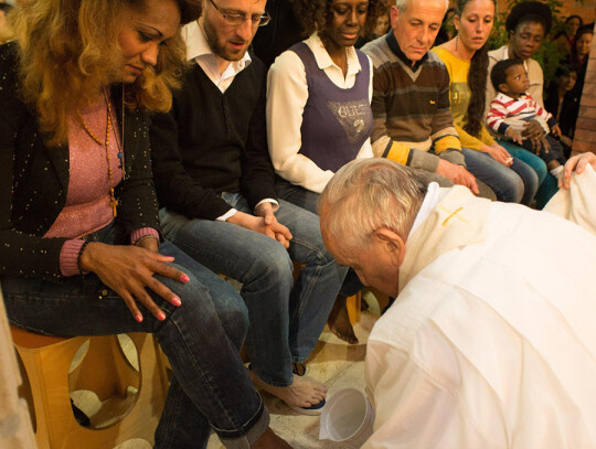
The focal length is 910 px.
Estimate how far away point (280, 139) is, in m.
2.78
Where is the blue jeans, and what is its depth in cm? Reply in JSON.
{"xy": [268, 280], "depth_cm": 242.4}
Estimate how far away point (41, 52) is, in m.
2.11
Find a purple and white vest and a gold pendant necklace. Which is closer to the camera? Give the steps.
Purple and white vest: at (333, 114), depth ≈ 284.2 cm
Gold pendant necklace: at (107, 153), depth ≈ 228.8 cm
Comparison: 228.8 < 284.2
Closer to the camera: gold pendant necklace
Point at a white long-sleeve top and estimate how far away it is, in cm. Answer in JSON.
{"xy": [294, 108], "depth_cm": 275.8}
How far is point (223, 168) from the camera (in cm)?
266.9
